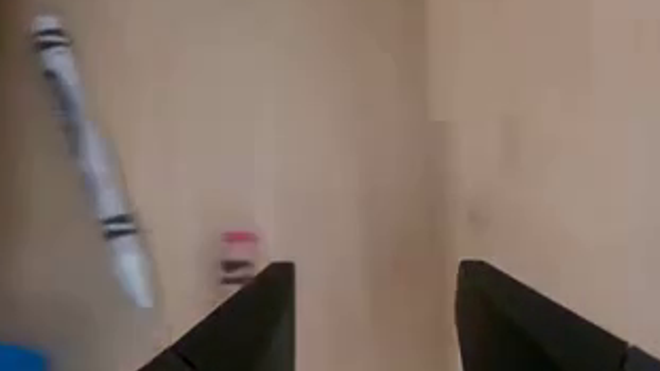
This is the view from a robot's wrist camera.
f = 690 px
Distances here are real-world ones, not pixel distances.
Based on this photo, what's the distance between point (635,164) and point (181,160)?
12.5 cm

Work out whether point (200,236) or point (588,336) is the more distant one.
point (200,236)

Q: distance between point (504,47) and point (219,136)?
8.4 cm

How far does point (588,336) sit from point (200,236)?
13.5 cm

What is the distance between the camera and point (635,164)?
18.2 cm

